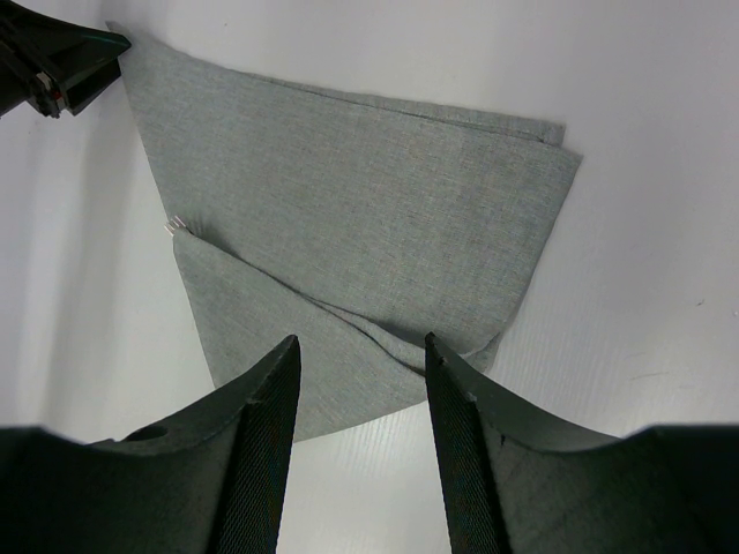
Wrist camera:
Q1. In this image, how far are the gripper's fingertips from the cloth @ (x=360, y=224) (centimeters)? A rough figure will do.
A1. 22 centimeters.

